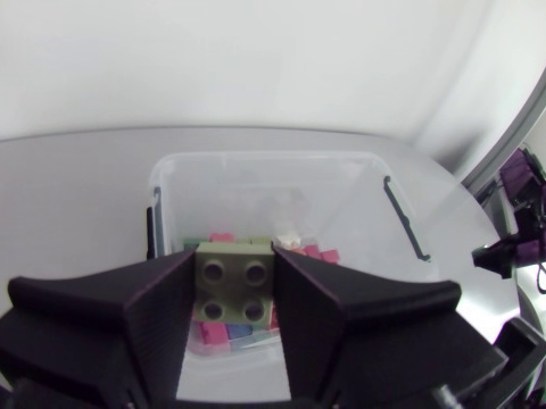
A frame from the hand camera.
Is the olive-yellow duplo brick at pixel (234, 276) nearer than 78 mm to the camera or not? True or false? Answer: false
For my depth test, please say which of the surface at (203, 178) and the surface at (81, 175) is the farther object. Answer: the surface at (81, 175)
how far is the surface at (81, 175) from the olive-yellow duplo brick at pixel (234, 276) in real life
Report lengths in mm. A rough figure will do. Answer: roughly 422 mm
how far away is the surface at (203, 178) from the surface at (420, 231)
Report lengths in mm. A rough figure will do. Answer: roughly 259 mm
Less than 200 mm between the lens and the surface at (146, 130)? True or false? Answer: false
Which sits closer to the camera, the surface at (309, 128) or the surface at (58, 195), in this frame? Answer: the surface at (58, 195)
